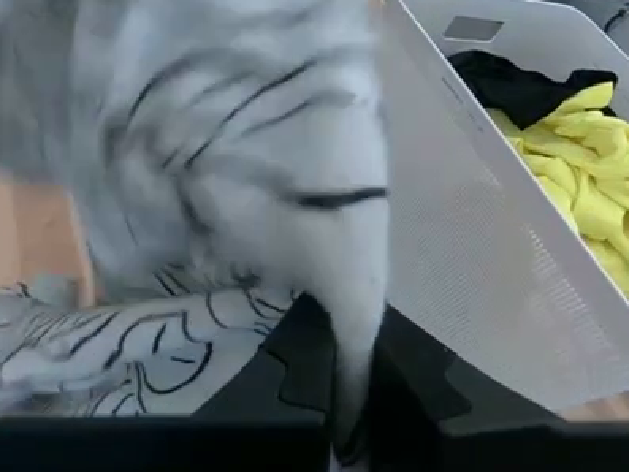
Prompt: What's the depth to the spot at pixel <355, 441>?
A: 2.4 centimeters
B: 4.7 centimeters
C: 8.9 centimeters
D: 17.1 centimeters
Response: C

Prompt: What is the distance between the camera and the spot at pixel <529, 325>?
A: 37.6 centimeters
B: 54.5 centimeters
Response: A

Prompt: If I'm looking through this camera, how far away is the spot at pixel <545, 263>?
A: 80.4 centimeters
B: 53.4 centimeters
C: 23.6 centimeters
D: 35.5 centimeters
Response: D

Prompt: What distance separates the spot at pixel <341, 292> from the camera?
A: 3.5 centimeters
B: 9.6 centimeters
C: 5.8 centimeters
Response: B

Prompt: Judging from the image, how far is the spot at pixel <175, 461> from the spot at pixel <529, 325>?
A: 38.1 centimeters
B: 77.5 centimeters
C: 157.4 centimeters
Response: A

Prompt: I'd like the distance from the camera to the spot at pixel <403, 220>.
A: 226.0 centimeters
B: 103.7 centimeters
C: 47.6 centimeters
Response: C

